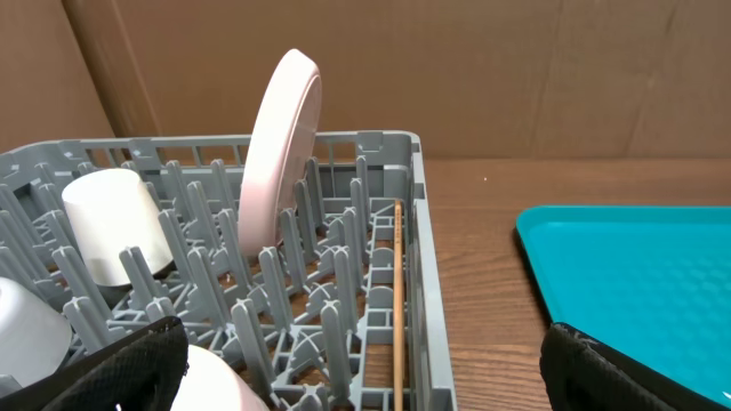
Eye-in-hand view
plate in view: yes
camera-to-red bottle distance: not in frame
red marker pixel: no red marker in view
foreground pick, the chopstick vs the point at (x=401, y=176): the chopstick
